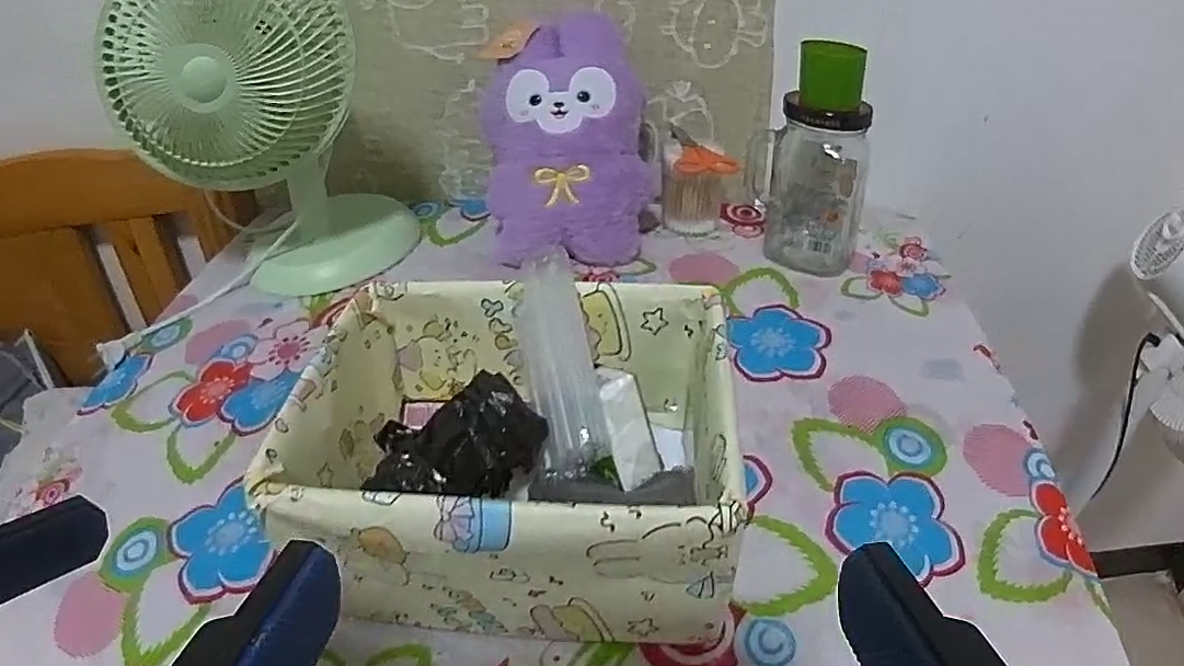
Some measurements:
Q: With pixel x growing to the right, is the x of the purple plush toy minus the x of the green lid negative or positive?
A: Negative.
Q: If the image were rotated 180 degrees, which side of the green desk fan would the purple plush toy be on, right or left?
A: Left.
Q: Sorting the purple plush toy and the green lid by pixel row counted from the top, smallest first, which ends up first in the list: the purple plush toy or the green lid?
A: The green lid.
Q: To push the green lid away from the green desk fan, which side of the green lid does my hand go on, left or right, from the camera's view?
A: Left.
